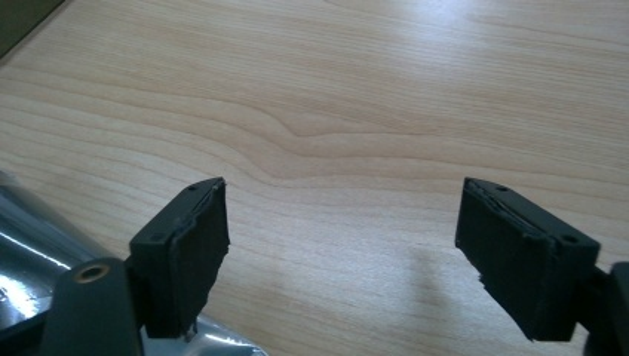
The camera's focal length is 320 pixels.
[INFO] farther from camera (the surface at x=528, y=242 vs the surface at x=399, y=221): the surface at x=399, y=221
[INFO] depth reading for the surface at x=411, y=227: 13.4 cm
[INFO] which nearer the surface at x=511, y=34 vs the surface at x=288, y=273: the surface at x=288, y=273
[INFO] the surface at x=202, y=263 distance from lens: 7.9 cm
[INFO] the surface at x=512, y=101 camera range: 16.0 cm
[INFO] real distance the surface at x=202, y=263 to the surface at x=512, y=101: 16.1 cm
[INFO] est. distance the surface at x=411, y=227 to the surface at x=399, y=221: 0.5 cm
